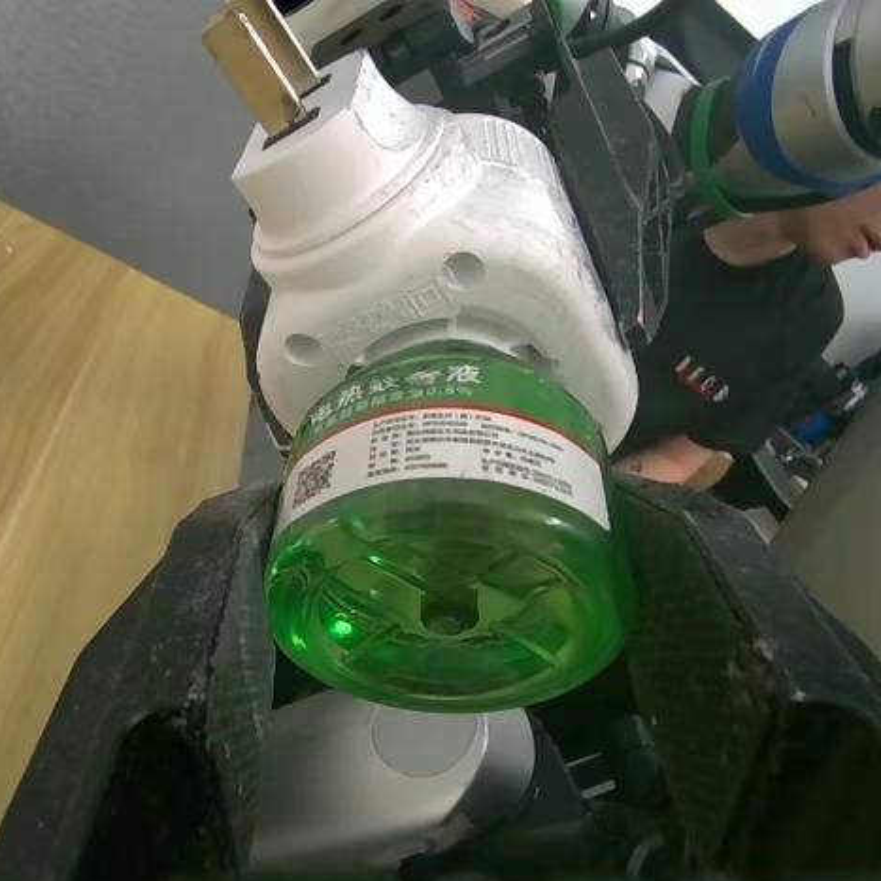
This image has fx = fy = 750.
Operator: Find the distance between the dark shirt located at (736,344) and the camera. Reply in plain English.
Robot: The dark shirt located at (736,344) has a depth from the camera of 87.8 centimetres.
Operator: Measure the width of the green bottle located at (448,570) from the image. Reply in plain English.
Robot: The green bottle located at (448,570) is approximately 3.7 centimetres in width.
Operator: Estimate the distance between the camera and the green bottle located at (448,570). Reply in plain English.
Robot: The picture puts the green bottle located at (448,570) at a depth of 8.1 centimetres.
